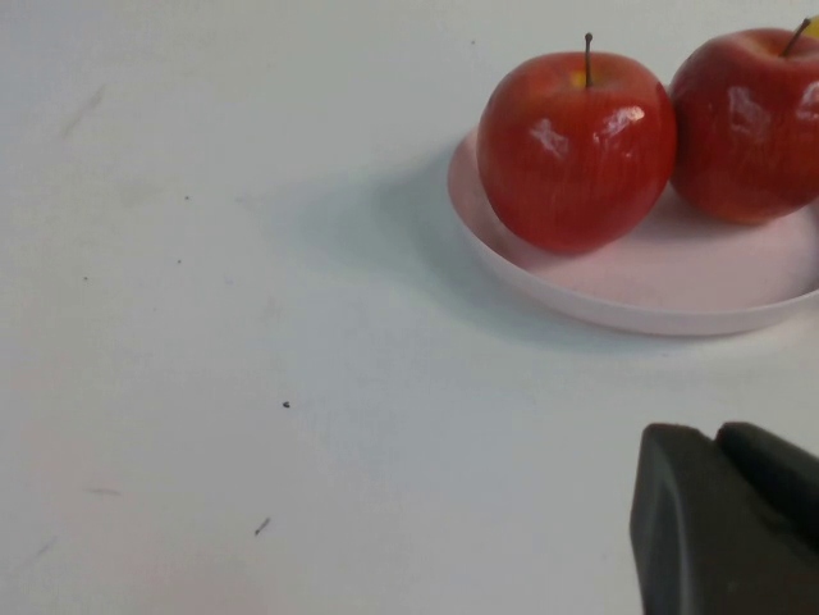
The true width of the apple near (x=576, y=147) is 8.1 centimetres.
From the lens, the apple near (x=576, y=147) is about 28.9 centimetres away.
